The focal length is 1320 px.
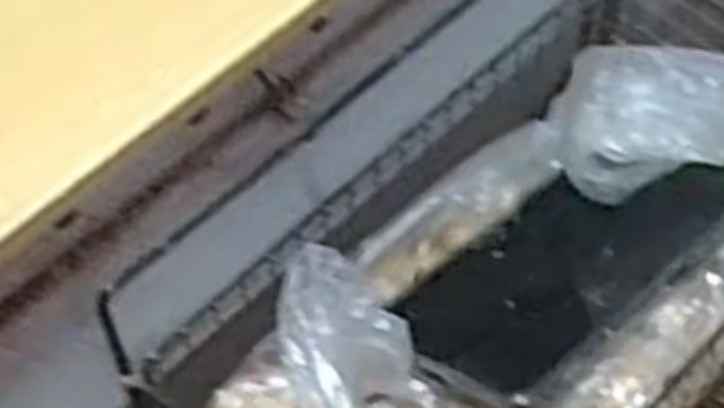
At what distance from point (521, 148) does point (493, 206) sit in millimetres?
25

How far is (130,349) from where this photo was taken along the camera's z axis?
1.347 feet

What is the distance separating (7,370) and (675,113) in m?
0.240

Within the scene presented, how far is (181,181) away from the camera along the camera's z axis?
41.1cm

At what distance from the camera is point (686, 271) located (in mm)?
474

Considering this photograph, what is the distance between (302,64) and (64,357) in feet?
0.379

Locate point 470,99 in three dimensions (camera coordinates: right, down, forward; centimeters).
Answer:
(4.0, -3.8, 48.9)

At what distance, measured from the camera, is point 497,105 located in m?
0.505

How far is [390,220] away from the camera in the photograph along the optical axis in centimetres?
48.4

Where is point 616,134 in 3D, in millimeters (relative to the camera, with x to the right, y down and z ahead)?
(92, -25, 475)

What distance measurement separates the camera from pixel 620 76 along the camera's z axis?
0.469m

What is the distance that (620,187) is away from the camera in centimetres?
49.4

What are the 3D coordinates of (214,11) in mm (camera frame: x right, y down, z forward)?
(-42, -56, 398)

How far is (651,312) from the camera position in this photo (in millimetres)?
462

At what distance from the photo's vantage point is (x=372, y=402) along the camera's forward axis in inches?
17.60
